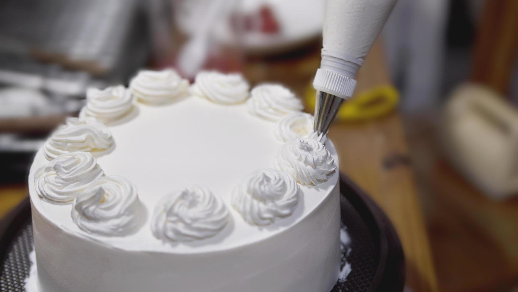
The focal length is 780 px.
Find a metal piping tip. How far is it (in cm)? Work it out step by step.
Position in the image: (325, 111)
Edge pixels: (319, 138), (330, 93)
Size in the image = sqrt((330 - 319)**2 + (138 - 93)**2) = 46 px
Physical size ~ 2.7 cm
Distance = focal length * physical size / size in the image = 780 * 2.7 / 46 = 45.8 cm
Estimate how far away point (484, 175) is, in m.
0.847
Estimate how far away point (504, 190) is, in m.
0.835
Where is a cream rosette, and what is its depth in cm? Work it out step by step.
Position in the image: (189, 215)
Edge pixels: (151, 222), (227, 209)
Size in the image = sqrt((227 - 151)**2 + (222 - 209)**2) = 77 px
Physical size ~ 4.0 cm
Distance = focal length * physical size / size in the image = 780 * 4.0 / 77 = 40.5 cm
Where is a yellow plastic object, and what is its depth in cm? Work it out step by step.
Position in the image: (363, 103)
Edge pixels: (307, 106), (399, 100)
Size in the image = sqrt((399 - 307)**2 + (106 - 100)**2) = 92 px
Physical size ~ 8.7 cm
Distance = focal length * physical size / size in the image = 780 * 8.7 / 92 = 73.8 cm
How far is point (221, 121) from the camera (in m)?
0.491
